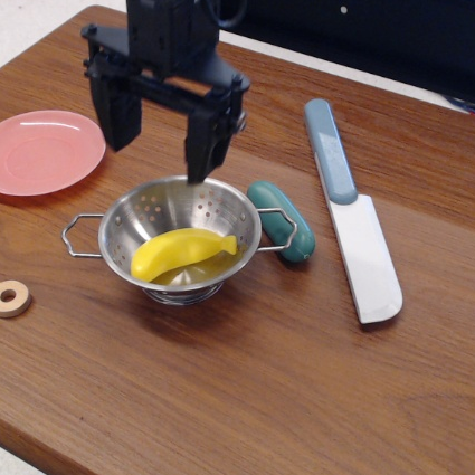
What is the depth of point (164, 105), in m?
0.37
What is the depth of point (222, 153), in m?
0.39
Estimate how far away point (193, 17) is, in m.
0.34
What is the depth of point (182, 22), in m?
0.33
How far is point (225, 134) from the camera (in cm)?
37.7
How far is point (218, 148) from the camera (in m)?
0.39
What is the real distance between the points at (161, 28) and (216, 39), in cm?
4.7
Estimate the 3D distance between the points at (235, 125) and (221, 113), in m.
0.009
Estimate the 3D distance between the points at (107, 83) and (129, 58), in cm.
2.2
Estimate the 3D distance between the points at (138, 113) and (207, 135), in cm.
7.2
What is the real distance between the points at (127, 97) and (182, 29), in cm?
7.2
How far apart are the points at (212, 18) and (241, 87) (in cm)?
4.8
